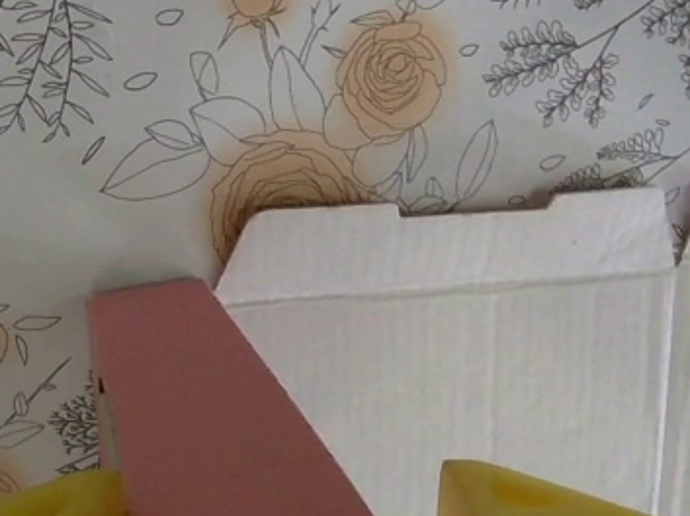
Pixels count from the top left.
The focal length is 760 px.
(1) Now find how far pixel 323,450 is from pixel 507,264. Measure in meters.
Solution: It comes to 0.112 m.
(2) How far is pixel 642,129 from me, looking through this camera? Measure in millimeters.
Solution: About 204 mm from the camera.
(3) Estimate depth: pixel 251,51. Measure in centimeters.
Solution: Roughly 17.2 cm.
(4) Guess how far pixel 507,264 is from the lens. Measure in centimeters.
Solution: Approximately 20.3 cm.
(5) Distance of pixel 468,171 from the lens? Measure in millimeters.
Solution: Somewhere near 194 mm.
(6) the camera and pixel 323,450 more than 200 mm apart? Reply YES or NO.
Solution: NO
